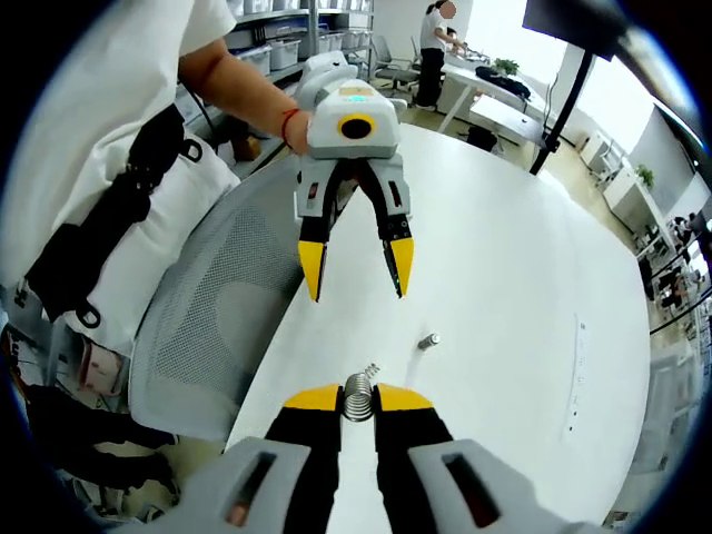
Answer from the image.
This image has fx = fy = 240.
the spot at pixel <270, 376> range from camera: 30 cm
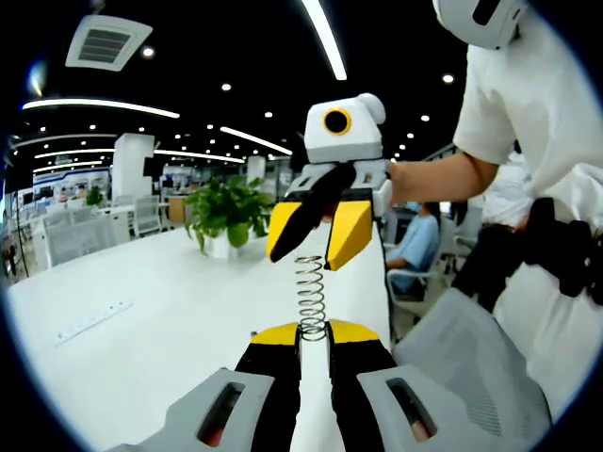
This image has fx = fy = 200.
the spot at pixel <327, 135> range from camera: 18 cm
